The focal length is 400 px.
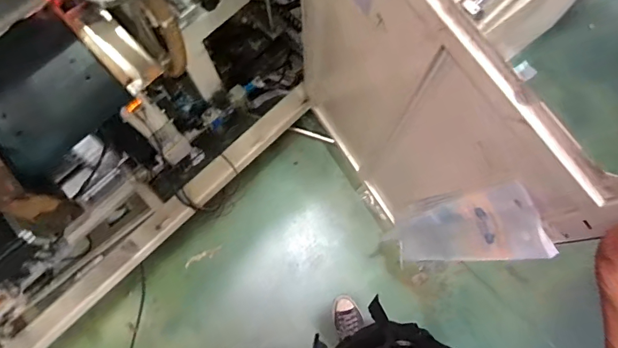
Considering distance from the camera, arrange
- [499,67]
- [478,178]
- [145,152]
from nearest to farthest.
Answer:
[499,67]
[478,178]
[145,152]

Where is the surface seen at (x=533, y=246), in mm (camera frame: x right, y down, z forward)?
(346, 111, 613)

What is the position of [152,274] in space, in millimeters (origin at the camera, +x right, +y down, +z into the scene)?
(-617, 396, 1573)

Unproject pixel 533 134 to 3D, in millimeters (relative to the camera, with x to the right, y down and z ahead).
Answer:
(287, -51, 509)

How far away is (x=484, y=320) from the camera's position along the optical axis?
4.987ft

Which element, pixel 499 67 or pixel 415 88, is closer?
pixel 499 67

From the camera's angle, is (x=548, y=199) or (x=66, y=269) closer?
(x=548, y=199)

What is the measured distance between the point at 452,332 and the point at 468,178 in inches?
38.31

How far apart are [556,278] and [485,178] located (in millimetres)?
1071

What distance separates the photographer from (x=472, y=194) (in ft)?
2.481

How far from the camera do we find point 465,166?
739 millimetres

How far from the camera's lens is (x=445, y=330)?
58.82 inches

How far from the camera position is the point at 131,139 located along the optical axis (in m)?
1.437

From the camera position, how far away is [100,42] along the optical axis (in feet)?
2.831

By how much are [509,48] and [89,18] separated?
5.176 feet

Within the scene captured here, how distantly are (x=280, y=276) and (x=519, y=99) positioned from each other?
126.8 centimetres

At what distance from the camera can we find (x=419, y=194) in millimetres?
1005

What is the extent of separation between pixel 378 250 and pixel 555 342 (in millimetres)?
698

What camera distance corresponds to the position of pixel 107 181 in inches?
55.19

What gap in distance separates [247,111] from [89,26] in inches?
32.48

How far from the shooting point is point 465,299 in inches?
61.51

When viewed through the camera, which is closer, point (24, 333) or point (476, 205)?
point (476, 205)

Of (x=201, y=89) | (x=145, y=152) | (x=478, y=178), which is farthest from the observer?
(x=145, y=152)
